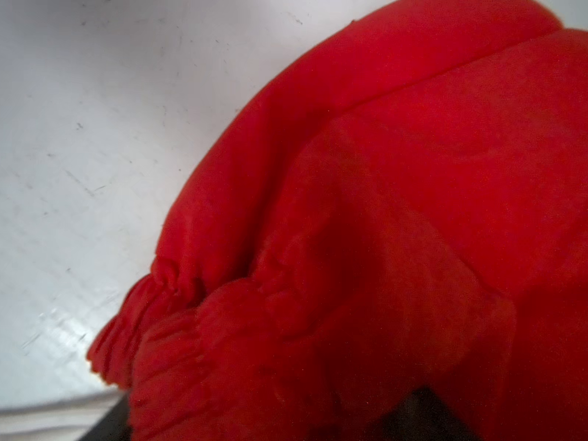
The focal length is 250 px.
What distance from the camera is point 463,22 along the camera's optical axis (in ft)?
0.463

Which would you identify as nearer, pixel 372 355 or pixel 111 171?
pixel 372 355

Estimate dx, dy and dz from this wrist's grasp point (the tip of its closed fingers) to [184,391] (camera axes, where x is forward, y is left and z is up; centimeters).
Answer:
(-3.9, 1.9, 1.2)

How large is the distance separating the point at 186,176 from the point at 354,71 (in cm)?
10.4

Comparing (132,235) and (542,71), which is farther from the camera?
(542,71)

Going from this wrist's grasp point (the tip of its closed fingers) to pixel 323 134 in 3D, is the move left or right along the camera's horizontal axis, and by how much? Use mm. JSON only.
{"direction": "right", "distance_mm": 20}

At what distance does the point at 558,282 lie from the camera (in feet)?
0.409

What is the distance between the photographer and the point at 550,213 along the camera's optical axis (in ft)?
0.422

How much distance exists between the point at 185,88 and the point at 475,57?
164mm

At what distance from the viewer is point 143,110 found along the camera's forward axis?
0.129 meters

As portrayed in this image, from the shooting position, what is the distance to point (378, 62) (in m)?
0.133

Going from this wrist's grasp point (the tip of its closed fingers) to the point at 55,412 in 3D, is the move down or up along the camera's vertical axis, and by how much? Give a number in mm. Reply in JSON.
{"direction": "down", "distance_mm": 27}

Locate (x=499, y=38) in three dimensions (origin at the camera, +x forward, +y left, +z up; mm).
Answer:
(144, -115, 96)

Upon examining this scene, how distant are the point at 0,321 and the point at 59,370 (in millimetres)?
32

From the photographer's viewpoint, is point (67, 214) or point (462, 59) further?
point (462, 59)

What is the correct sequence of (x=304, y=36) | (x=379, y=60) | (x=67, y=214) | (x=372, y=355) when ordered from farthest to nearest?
(x=304, y=36)
(x=379, y=60)
(x=67, y=214)
(x=372, y=355)

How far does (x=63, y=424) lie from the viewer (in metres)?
0.101

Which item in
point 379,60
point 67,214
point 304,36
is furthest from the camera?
point 304,36

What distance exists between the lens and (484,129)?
0.133 m

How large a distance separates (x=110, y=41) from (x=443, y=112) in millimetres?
184

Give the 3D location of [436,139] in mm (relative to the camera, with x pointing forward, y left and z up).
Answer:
(130, -72, 39)

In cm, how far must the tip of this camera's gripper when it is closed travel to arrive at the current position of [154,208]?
9.0

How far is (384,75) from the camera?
134 mm

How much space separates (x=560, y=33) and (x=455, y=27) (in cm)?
6.8

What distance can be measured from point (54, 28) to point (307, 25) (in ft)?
0.475

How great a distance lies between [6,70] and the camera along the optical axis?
4.55 inches

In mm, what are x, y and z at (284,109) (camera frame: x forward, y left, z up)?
(121, 5, 51)
